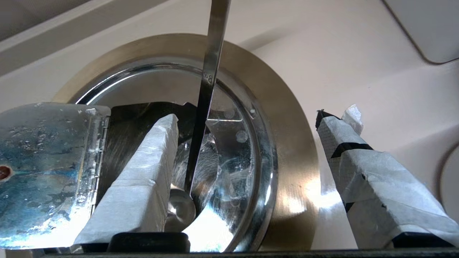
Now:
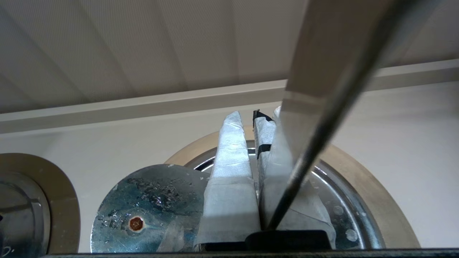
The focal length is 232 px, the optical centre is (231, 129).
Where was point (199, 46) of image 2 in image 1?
out of view
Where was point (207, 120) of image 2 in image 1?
[88, 54]
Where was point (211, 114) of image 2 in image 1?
[91, 45]
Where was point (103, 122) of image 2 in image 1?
out of view
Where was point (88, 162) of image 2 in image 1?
out of view
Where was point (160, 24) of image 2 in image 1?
out of view
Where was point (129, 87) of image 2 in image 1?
out of view
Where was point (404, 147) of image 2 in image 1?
[300, 13]
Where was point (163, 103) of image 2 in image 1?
[27, 48]
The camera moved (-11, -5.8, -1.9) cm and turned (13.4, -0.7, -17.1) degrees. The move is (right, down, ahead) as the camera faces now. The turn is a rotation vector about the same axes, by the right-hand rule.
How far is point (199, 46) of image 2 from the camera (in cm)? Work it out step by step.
Same point in image 1: out of view, so can't triangulate
Depth by eye ~ 26.2 cm
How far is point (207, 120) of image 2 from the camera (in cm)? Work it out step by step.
Same point in image 1: (88, 54)
Lens distortion: small
Corrected for the turn = (88, 54) rotated by (-13.4, 0.7, 17.1) degrees = (119, 75)
Shift in x = 119 - 207 = -88 px
Pixels from centre = 119 - 231 = -112 px
Depth = (focal length * move right - pixels from centre * move ahead) / shift = (232 * (-11) - (-112) * (-1.9)) / (-88) = (-2552 - 212.8) / (-88) = -2764.8 / (-88) = 31.4 cm
